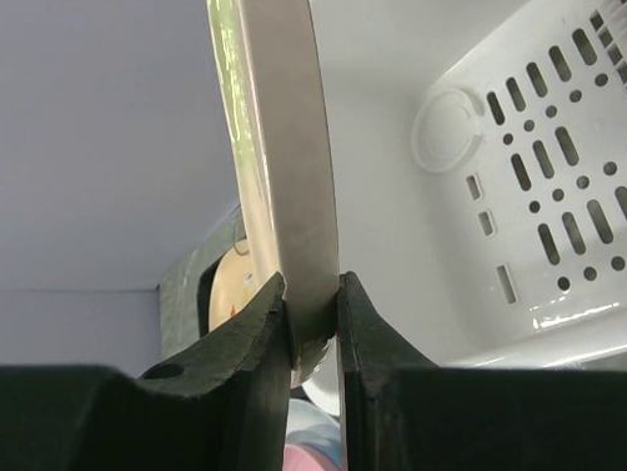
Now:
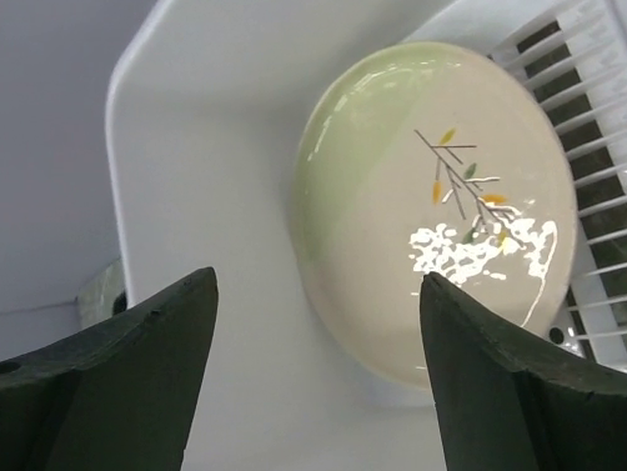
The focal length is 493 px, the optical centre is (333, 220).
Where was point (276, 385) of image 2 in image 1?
[379, 279]
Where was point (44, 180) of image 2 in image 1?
[171, 139]
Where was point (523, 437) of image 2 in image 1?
on the gripper
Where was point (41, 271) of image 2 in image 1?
[139, 246]
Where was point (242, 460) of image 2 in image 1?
hidden
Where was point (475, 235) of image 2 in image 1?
moved
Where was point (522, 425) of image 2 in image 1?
on the gripper
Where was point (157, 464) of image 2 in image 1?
on the gripper
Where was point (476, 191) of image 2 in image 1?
moved
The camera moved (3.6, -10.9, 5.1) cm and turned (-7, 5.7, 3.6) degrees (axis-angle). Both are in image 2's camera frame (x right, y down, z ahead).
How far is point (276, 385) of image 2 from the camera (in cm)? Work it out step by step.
In image 1: (379, 279)
Lens distortion: small
Corrected for the turn = (379, 279) rotated by (7, -5.7, -3.6) degrees = (331, 217)
Parallax in y = 217 - 385 = -168 px
Pixels from centre = 217 - 220 = -3 px
Depth = (focal length * move down - pixels from centre * move ahead) / parallax = (493 * (-10.9) - (-3) * 5.1) / (-168) = (-5373.7 - (-15.3)) / (-168) = -5358.4 / (-168) = 31.9 cm
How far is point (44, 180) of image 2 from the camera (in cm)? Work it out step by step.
In image 1: (171, 139)
Lens distortion: small
Corrected for the turn = (171, 139) rotated by (7, -5.7, -3.6) degrees = (102, 84)
Parallax in y = 84 - 180 = -96 px
Pixels from centre = 84 - 220 = -136 px
Depth = (focal length * move down - pixels from centre * move ahead) / parallax = (493 * (-10.9) - (-136) * 5.1) / (-96) = (-5373.7 - (-693.6)) / (-96) = -4680.1 / (-96) = 48.8 cm
